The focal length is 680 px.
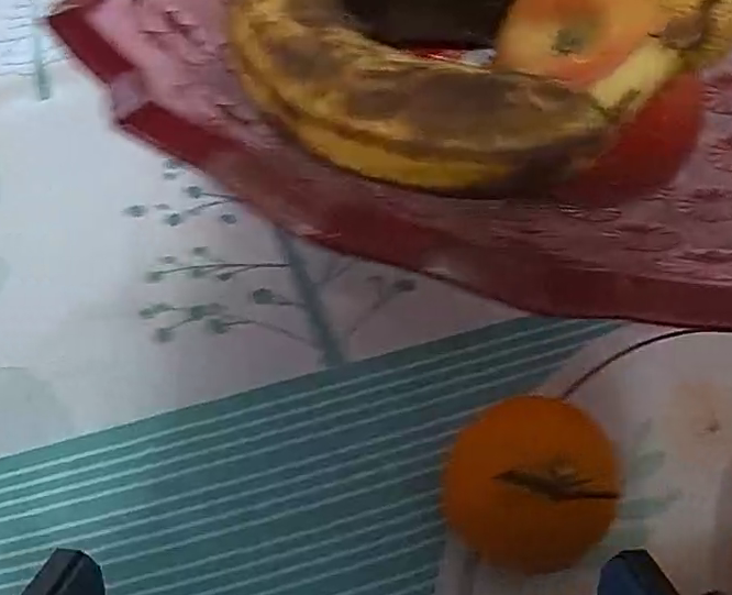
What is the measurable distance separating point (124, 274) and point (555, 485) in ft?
0.416

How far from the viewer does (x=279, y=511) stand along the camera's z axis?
152 millimetres

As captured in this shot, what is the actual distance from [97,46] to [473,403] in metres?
0.125

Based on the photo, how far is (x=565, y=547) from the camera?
131 mm

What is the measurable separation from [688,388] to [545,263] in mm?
99

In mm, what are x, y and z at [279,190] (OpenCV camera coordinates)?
(-14, -18, 112)

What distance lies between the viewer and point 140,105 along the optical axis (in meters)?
0.119

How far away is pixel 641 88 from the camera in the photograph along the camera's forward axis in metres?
0.146

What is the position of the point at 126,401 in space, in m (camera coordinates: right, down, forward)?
(-0.061, 0.026, 0.163)

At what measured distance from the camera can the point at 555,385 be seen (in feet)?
0.577

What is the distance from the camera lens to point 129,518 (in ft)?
0.483

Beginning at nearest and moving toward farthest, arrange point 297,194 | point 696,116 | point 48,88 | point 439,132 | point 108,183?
point 297,194 → point 439,132 → point 696,116 → point 108,183 → point 48,88

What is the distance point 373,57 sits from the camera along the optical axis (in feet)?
0.500

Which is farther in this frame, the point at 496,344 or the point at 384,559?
the point at 496,344

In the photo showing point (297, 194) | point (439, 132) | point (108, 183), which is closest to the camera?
point (297, 194)

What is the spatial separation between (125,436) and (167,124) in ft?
0.263

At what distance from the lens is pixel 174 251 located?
188 mm

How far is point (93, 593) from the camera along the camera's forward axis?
103 millimetres

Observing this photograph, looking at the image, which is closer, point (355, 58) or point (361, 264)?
point (355, 58)

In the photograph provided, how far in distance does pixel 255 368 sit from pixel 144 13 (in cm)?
10.3

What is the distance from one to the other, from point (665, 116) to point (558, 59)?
0.102ft

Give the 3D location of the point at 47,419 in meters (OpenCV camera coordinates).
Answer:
(-0.082, 0.030, 0.158)
